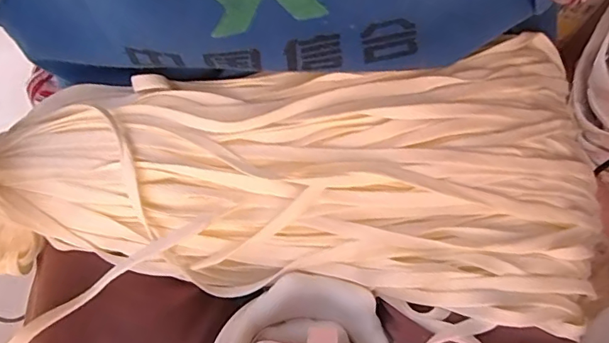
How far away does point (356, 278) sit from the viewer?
26.8cm

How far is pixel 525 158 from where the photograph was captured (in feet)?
0.902

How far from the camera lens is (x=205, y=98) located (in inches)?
10.70

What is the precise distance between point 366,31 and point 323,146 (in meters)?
0.064

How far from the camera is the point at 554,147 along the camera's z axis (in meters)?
0.287

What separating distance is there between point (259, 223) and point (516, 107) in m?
0.162

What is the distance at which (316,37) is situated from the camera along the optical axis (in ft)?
0.821

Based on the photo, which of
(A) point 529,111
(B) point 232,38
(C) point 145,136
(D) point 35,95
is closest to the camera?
(B) point 232,38

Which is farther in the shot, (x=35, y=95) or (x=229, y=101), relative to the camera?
(x=35, y=95)

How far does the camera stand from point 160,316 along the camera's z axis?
0.262m

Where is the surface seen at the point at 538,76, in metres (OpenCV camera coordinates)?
(0.142, -0.057, 0.303)

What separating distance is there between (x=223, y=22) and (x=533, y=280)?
0.207 m

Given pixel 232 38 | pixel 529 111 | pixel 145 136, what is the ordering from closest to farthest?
1. pixel 232 38
2. pixel 145 136
3. pixel 529 111

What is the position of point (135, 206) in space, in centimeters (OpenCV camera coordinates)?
(-9.0, 1.8, 25.5)

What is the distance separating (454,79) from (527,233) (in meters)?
0.094

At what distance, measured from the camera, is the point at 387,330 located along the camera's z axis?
0.279m

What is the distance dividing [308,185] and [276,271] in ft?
0.177

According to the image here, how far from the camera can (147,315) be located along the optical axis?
10.16 inches

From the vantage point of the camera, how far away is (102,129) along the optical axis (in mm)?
262

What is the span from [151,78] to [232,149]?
5.9 cm

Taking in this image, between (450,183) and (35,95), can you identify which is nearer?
(450,183)

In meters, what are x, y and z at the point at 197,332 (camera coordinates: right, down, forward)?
(-0.061, 0.092, 0.273)

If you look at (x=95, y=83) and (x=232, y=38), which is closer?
(x=232, y=38)
